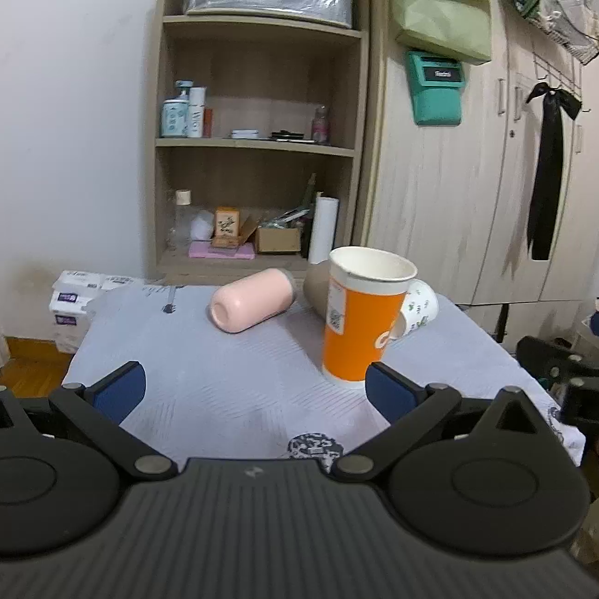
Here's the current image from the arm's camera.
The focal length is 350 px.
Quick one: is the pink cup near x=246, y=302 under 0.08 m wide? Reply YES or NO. YES
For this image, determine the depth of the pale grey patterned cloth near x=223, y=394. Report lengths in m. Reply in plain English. The depth is 0.329 m.
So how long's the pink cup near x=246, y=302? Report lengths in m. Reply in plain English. Looks like 0.120 m.
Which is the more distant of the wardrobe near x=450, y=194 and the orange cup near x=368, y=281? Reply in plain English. Looks like the wardrobe.
